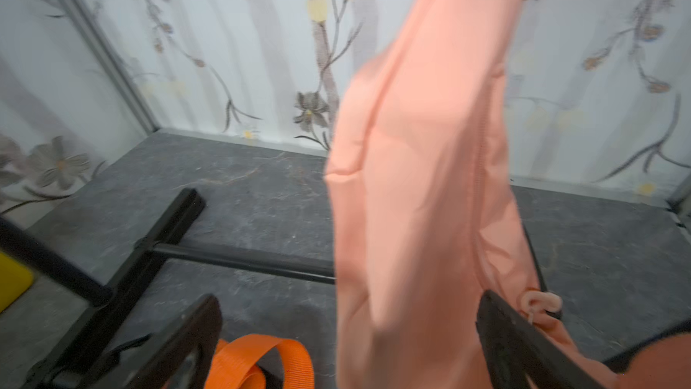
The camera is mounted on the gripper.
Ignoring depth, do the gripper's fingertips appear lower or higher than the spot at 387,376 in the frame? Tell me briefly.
In the frame, the gripper's fingertips appear higher than the spot at 387,376.
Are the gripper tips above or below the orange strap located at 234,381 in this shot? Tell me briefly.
In the shot, the gripper tips are above the orange strap located at 234,381.
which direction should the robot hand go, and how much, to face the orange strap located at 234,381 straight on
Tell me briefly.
Just 10 cm left and 17 cm down.
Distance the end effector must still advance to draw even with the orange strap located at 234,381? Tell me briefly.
The orange strap located at 234,381 is 6 cm ahead.
